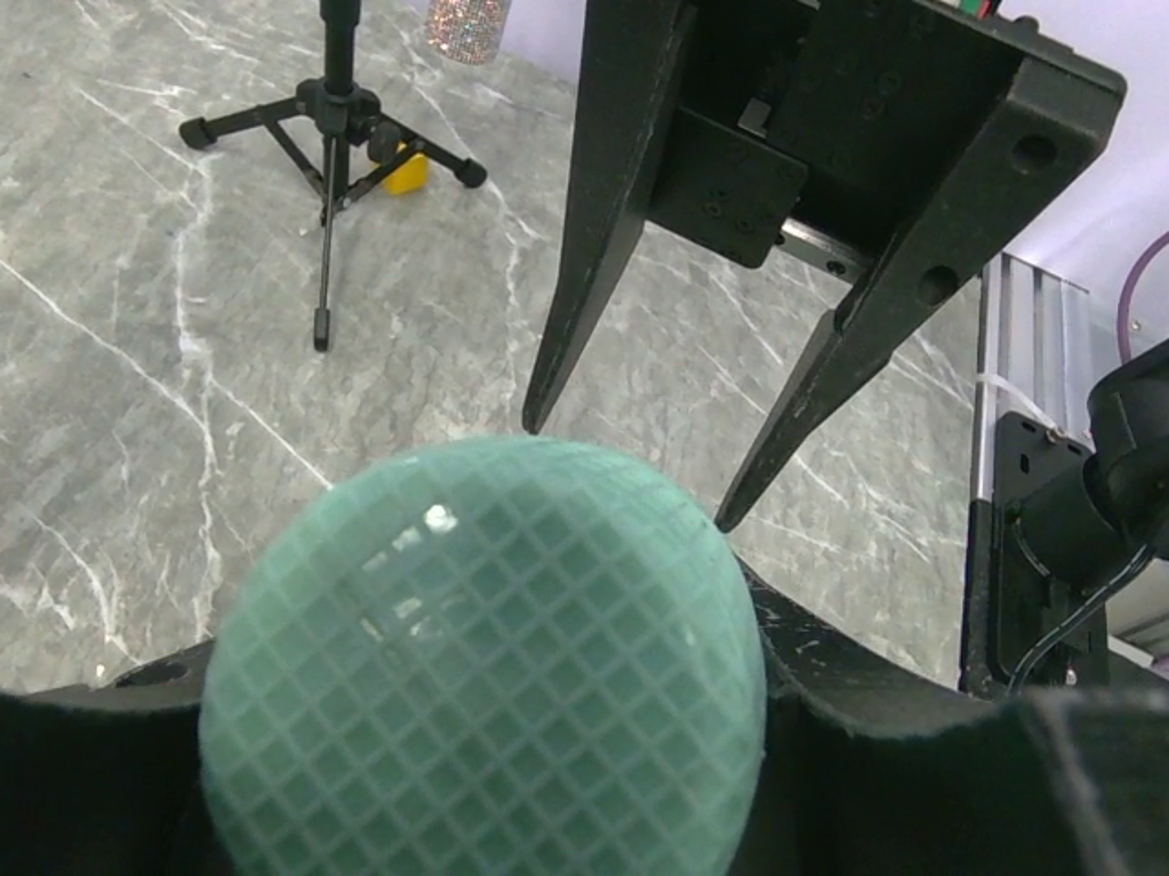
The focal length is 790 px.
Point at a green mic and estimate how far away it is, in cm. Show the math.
Location: (481, 712)
Endpoints: (214, 656), (760, 656)
Span in the image = 760 - 214 = 546 px
Actual span ≈ 5.2 cm
Depth = focal length * actual span / span in the image = 790 * 5.2 / 546 = 7.5 cm
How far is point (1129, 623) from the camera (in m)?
0.457
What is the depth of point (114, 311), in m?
0.394
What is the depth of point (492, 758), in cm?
6.9
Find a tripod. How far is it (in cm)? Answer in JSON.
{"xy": [342, 108], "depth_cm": 40.1}
